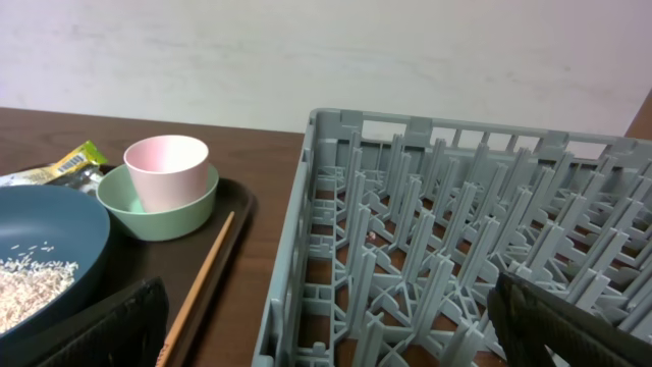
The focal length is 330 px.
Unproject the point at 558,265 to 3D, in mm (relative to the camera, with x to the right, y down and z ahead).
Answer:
(247, 88, 344)

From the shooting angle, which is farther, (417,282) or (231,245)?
(231,245)

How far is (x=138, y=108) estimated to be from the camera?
23.61 inches

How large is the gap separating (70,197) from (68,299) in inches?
5.40

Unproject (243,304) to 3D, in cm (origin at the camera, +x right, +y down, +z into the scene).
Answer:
(-6.7, 10.4, 28.1)

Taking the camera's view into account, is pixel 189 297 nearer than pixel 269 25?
Yes

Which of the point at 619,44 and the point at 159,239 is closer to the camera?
the point at 159,239

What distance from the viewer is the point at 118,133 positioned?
1.805ft

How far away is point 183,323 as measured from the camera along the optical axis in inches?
10.03

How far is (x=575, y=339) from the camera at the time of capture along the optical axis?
6.5 centimetres

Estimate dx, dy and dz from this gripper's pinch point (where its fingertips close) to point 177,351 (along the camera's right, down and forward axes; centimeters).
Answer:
(-10.5, 8.8, 14.3)

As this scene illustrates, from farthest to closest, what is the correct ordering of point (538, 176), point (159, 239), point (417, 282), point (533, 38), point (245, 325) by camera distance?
1. point (533, 38)
2. point (538, 176)
3. point (159, 239)
4. point (417, 282)
5. point (245, 325)

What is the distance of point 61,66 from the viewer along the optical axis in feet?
1.861

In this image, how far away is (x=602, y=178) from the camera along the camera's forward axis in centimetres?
41.4

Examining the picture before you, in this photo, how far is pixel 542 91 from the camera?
55.7 cm

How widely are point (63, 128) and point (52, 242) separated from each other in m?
0.325

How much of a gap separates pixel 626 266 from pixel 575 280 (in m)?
0.085

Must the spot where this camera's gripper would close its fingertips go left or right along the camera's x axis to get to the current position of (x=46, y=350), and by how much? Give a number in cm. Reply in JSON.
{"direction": "left", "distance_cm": 4.8}

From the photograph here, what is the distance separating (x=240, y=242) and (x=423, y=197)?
0.249 metres

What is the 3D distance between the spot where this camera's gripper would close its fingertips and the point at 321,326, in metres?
0.191

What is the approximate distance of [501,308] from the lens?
91 millimetres

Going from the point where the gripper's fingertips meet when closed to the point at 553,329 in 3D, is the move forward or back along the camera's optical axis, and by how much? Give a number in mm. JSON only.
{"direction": "back", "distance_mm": 24}

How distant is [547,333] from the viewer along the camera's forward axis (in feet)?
0.239

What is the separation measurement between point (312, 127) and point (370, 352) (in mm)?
239

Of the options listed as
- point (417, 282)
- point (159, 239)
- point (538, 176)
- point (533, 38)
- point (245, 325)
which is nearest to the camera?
point (245, 325)

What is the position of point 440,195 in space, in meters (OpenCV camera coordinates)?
(0.143, 0.016, 0.402)

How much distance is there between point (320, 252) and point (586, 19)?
0.542 meters
